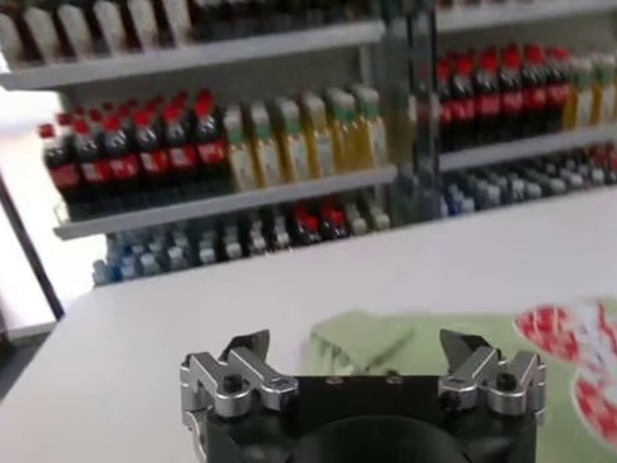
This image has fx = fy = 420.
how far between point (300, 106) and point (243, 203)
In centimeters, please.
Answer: 30.7
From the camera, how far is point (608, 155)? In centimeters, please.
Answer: 129.7
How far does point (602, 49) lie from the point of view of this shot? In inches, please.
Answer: 49.3
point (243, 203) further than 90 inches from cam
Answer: Nope.
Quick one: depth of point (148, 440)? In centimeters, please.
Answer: 33.7
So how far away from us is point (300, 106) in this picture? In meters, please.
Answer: 1.131
